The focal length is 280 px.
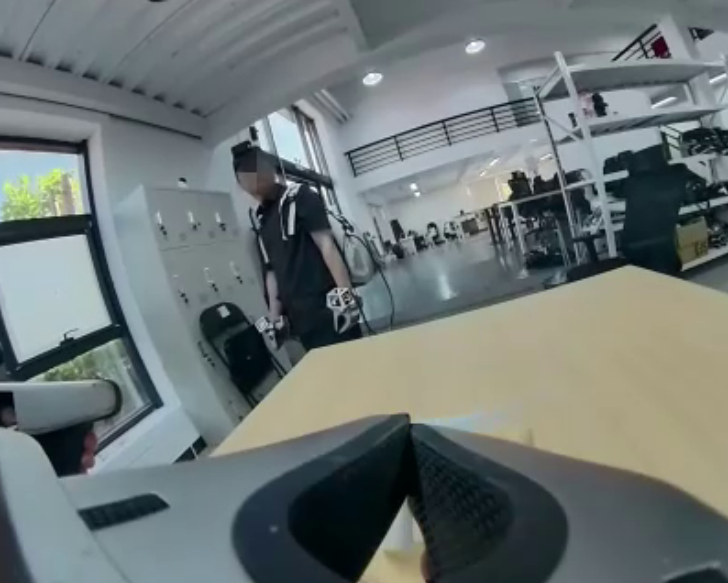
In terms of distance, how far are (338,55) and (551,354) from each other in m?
2.716

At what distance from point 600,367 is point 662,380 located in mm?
92

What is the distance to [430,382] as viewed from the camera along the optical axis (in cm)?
47.2

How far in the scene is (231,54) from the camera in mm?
1767

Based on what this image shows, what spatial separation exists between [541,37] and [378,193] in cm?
448.1

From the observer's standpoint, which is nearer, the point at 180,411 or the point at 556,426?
the point at 556,426

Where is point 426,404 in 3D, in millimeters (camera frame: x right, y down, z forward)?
(94, 180, 414)

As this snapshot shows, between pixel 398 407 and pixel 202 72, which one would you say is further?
pixel 202 72

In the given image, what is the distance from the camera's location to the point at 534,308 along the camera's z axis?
0.582 meters

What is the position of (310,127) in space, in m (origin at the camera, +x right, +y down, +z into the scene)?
(-1.060, -2.993, 4.712)

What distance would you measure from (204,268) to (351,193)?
3.402m

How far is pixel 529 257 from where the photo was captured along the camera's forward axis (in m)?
2.439

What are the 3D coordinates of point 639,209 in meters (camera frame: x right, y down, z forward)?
(1.580, -0.480, 1.100)

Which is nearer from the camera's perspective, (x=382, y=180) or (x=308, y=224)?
(x=308, y=224)

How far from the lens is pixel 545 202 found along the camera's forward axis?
11.140 ft

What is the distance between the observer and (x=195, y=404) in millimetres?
1806

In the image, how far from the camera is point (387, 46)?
6.243ft

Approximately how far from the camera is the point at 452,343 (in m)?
0.585

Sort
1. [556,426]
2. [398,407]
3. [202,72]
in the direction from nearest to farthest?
[556,426], [398,407], [202,72]

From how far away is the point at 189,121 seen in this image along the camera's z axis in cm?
236.0

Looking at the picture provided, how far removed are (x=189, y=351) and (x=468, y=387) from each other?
1.825m

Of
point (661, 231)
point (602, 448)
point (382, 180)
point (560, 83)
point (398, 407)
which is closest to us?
point (602, 448)

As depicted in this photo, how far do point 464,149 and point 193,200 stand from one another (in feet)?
13.375
